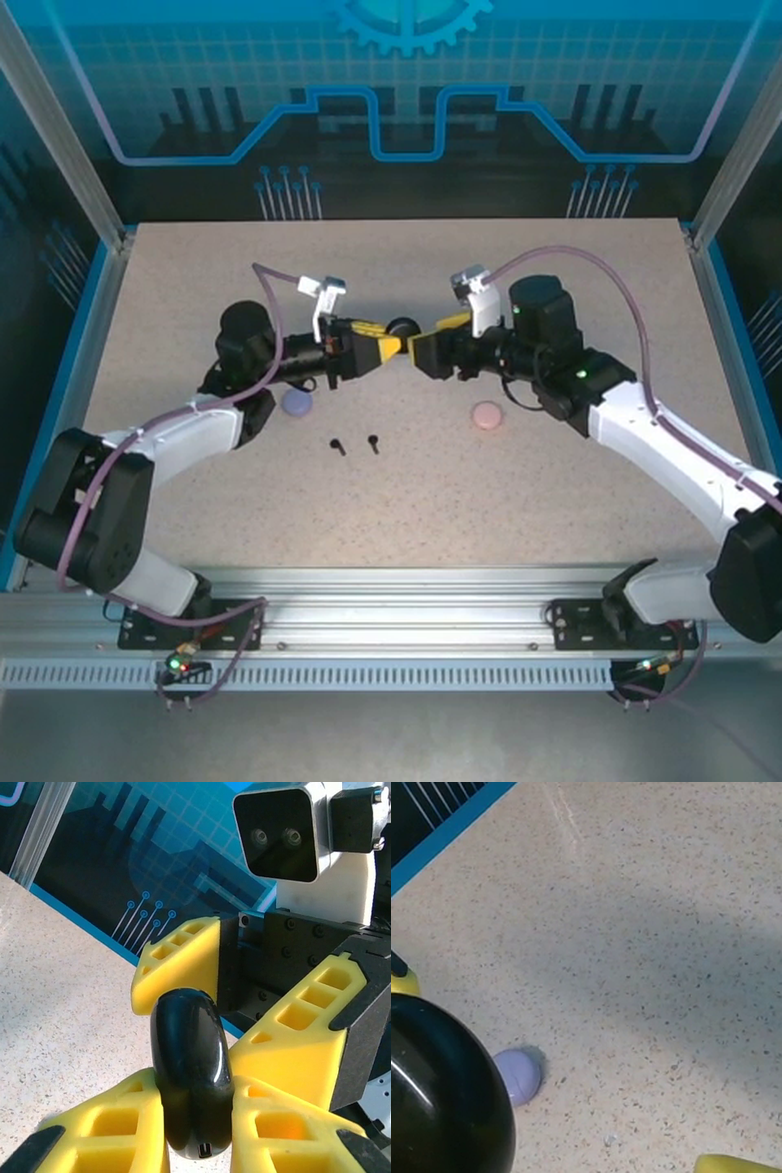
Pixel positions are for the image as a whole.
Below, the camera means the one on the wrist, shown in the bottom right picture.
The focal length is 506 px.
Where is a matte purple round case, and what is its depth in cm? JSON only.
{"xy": [519, 1073], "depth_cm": 39.6}
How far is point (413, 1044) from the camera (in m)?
0.087
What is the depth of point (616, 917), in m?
0.481
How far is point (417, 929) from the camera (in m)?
0.601
